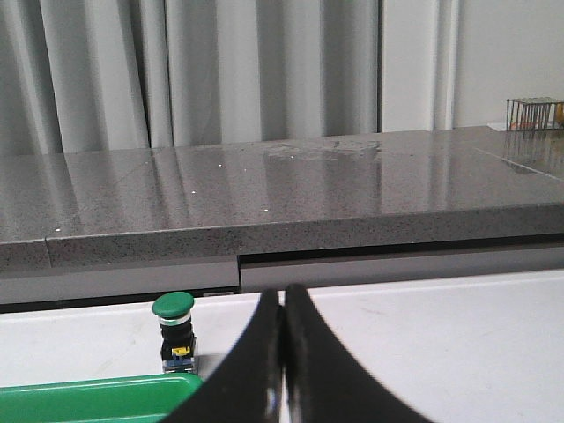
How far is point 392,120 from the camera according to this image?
1108 mm

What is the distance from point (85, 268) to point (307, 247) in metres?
0.282

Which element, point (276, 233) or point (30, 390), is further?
point (276, 233)

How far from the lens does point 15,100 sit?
1090 millimetres

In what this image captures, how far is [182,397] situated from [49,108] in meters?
0.955

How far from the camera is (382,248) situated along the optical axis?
0.569 meters

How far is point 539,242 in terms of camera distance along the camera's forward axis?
0.569m

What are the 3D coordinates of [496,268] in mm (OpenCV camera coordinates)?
(284, 88, 572)

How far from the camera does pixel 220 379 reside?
0.073 meters

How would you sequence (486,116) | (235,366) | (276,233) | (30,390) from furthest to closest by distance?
(486,116) → (276,233) → (30,390) → (235,366)

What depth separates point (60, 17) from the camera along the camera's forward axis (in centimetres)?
101.8

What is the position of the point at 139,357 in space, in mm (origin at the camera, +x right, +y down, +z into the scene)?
(-145, 162, 453)

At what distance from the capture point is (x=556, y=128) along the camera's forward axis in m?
0.997

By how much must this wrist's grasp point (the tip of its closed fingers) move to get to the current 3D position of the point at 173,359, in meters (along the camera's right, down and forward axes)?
(-0.101, 0.114, 0.287)

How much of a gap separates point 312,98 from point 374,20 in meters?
0.230

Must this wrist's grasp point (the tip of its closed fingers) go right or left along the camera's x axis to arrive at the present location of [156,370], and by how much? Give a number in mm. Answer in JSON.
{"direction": "left", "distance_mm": 124}

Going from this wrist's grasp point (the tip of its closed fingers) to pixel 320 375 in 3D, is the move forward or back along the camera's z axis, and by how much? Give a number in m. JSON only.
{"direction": "back", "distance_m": 0.044}

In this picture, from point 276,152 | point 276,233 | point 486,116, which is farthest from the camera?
point 486,116

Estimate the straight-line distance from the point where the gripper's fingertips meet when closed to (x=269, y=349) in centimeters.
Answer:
3.5

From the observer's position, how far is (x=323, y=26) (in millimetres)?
1039

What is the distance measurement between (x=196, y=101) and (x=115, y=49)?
0.218 metres

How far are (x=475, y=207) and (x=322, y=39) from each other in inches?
26.05

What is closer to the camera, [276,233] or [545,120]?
[276,233]

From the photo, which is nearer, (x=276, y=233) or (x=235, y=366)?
(x=235, y=366)

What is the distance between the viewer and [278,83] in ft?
3.649

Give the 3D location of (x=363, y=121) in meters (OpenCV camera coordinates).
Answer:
(0.216, -0.205, 1.112)

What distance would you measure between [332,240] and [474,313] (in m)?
0.177
